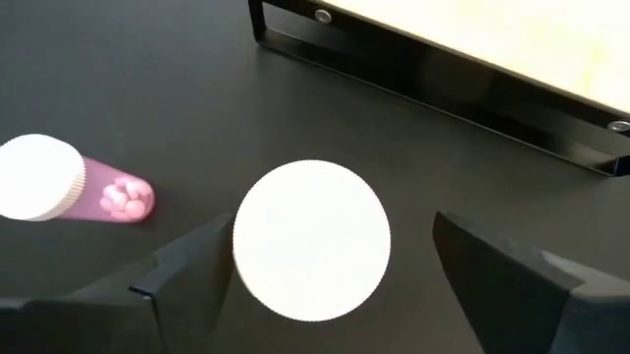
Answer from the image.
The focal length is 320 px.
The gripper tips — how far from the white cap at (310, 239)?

The fingertips are 2.6 centimeters from the white cap at (310, 239).

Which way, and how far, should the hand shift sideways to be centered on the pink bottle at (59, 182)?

Roughly 8.6 centimeters left.

